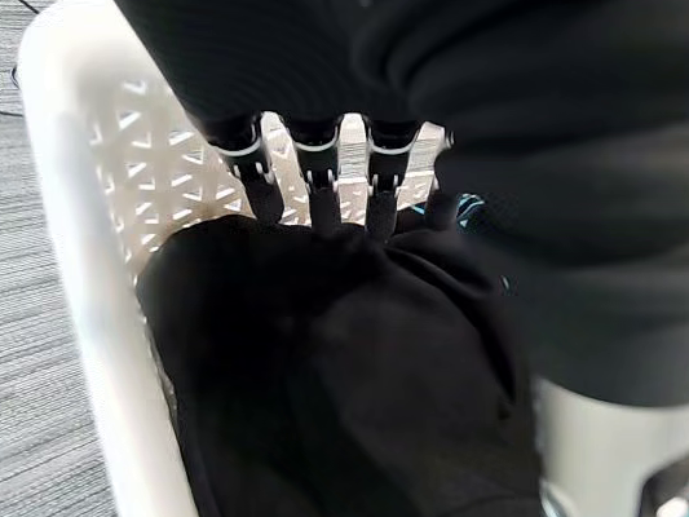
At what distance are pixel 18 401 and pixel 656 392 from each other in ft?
1.99

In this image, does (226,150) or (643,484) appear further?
(226,150)

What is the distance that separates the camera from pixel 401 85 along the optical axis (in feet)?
0.21

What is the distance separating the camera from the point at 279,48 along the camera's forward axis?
7.1cm

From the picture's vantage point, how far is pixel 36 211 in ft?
1.88

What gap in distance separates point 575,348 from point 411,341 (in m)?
0.17

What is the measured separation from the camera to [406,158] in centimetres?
13.9

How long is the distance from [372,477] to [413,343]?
0.07m

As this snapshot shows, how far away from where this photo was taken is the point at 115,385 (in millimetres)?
125

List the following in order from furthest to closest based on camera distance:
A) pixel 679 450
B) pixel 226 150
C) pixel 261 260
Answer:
pixel 261 260, pixel 226 150, pixel 679 450

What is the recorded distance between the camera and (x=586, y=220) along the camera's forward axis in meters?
0.05

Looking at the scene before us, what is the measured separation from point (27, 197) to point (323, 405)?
586 mm

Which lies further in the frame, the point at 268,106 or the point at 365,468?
the point at 365,468

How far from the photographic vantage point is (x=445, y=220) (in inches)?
6.47

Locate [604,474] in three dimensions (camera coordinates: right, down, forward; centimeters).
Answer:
(4.6, 3.9, 6.9)

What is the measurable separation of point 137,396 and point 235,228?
122mm

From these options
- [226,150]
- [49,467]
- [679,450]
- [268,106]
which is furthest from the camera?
[49,467]

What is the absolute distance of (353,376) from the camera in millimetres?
205

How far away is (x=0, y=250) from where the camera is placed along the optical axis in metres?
0.54

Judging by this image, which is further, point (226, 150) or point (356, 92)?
point (226, 150)

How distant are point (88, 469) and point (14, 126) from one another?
1.623ft

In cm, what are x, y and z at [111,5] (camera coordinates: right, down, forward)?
(-9.4, -10.2, 17.3)

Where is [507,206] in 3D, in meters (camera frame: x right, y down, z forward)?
(0.024, -0.008, 0.060)
